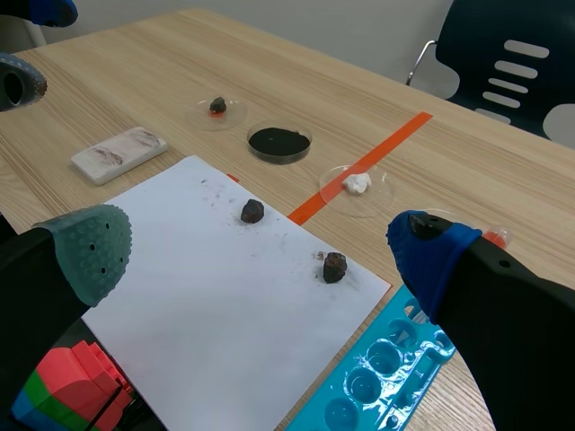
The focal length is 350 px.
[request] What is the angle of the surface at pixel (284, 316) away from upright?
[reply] 90 degrees
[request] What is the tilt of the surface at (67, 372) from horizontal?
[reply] 44 degrees
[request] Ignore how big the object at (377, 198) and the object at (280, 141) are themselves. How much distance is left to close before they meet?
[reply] 4 cm
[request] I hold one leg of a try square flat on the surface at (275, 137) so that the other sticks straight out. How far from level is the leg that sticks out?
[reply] 87 degrees
